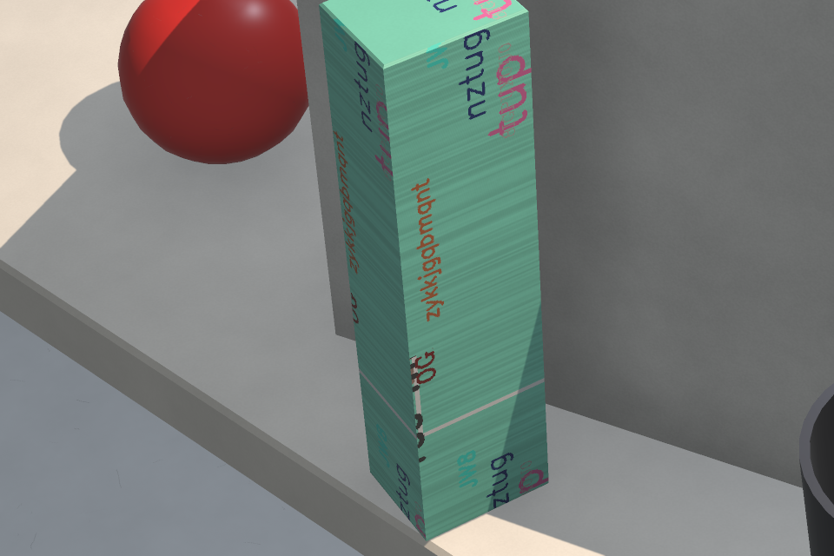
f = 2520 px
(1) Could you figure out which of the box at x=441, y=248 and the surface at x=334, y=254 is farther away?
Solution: The surface at x=334, y=254.
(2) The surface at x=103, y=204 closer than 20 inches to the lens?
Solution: No.
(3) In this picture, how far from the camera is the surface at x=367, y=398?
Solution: 32.4 inches.
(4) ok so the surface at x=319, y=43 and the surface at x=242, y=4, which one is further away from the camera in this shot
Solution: The surface at x=242, y=4.
